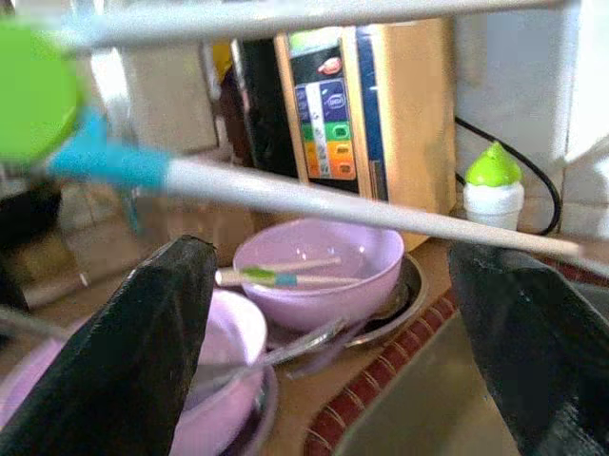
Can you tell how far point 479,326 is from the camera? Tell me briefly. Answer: 8.3 centimeters, roughly.
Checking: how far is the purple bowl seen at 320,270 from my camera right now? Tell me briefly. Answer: Depth: 33.3 centimeters.
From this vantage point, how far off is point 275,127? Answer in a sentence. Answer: The camera is 44.4 centimeters from point 275,127.
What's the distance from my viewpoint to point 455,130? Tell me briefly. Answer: Estimated at 44.9 centimeters.
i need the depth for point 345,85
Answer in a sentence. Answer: It's 35.2 centimeters away.
